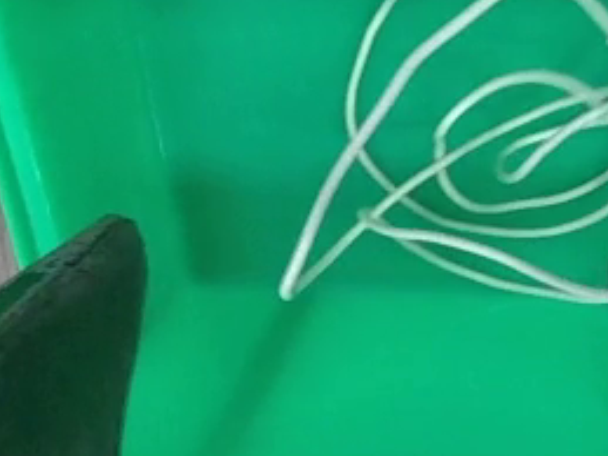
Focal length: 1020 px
Q1. What depth does the camera see point <407, 106> at, in inches?
A1. 8.8

Q2. what is distance of point <482, 212> to the camera
Measure in inches.
A2. 9.0

Q3. What distance is point <515, 356> from the camera at, in inches?
A3. 8.4

Q4. Checking: how far is point <252, 121> from my camera right now, in inches?
A4. 9.3

Q5. What depth does the camera see point <381, 250> at, in inches?
A5. 9.5

Q6. Checking: how far is point <106, 99> from my camera right now, in inches?
A6. 8.9

Q7. Compute the norm of the vector from point <407, 106> to point <515, 356>. Measure in inches.
A7. 2.3

Q8. I'd like the distance from the camera to point <357, 29>. Measure in inches.
A8. 8.6

